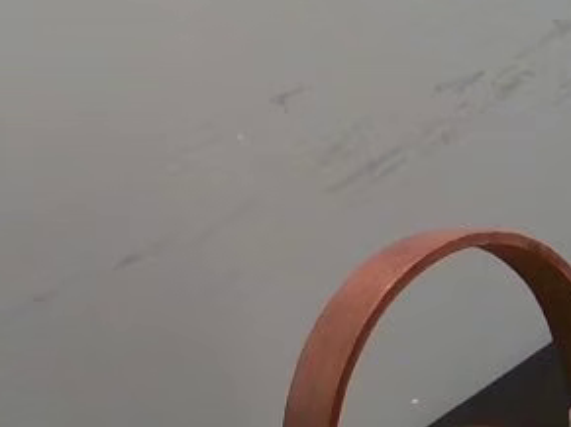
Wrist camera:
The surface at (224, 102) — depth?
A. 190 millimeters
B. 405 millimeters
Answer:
B. 405 millimeters
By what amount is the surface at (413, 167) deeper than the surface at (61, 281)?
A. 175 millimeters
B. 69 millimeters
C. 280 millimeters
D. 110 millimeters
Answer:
B. 69 millimeters
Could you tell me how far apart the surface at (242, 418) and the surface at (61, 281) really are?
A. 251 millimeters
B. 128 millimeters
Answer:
B. 128 millimeters
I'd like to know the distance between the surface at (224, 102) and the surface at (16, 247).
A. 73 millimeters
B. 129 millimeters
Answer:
B. 129 millimeters
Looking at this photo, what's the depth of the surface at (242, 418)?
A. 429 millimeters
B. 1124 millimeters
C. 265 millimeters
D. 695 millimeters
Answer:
A. 429 millimeters
